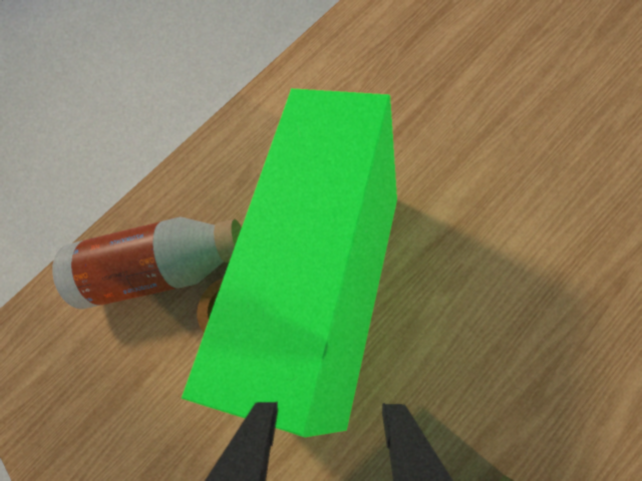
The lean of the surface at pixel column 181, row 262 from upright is 40 deg.
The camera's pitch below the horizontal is 64 deg.
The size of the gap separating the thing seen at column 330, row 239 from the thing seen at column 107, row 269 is 42 millimetres.
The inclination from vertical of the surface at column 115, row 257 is 78 deg.
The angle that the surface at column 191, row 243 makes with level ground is 29 deg.
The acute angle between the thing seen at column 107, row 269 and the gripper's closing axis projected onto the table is 10 deg.
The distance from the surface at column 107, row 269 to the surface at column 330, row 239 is 184 millimetres.
